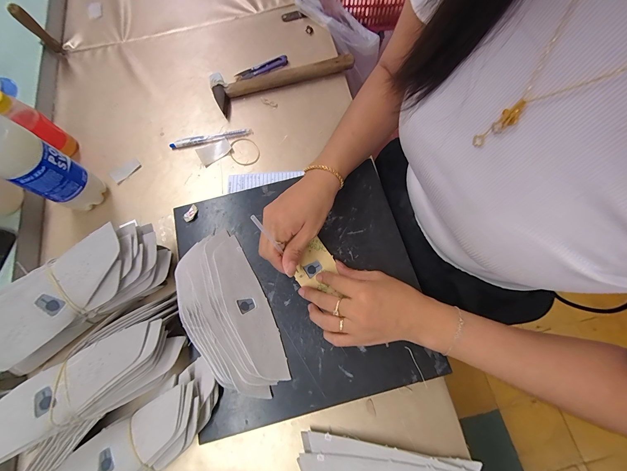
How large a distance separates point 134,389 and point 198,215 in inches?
8.67

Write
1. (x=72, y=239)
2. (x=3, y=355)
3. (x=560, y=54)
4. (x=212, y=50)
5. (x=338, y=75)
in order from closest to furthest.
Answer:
(x=560, y=54), (x=3, y=355), (x=72, y=239), (x=338, y=75), (x=212, y=50)

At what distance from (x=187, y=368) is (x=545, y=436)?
46.90 inches

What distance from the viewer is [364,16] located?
0.973 m

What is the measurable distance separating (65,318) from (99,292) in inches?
1.46

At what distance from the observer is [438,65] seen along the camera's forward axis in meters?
0.216

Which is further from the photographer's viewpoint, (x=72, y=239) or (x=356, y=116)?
(x=72, y=239)

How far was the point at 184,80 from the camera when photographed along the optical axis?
0.509 meters

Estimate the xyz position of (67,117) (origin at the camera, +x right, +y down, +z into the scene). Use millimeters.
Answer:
(-440, -210, 491)

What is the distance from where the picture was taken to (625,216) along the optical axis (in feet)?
0.509

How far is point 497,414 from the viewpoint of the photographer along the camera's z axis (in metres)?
0.946

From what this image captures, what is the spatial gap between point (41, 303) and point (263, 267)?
23.0cm

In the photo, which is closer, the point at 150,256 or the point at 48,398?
the point at 48,398

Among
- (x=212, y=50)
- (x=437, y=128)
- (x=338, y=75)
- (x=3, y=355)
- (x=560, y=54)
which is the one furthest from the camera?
(x=212, y=50)

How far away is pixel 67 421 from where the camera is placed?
0.260m

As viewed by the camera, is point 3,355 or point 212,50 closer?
point 3,355

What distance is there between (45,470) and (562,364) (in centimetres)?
53.2

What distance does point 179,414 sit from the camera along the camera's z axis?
286 mm

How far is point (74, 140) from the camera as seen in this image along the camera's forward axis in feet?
1.534

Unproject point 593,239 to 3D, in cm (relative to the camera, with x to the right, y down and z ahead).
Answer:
(17.5, 0.2, 17.1)

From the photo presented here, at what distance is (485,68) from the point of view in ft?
0.648

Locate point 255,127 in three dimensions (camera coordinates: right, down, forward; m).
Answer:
(-0.099, -0.184, 0.468)

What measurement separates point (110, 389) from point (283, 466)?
0.208m
